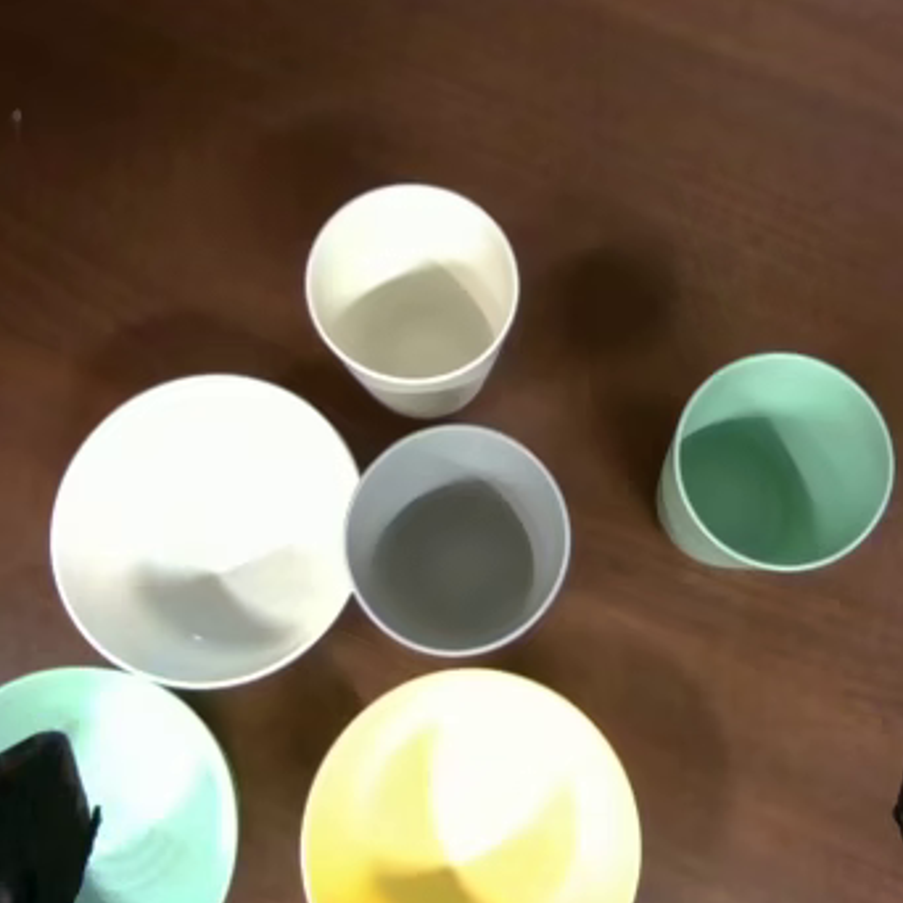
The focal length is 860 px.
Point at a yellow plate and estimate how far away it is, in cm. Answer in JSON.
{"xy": [468, 817], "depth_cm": 34.7}
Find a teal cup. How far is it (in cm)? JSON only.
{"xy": [780, 460], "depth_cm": 37.1}
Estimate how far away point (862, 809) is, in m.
0.35
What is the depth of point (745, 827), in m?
0.35
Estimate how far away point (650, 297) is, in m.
0.40
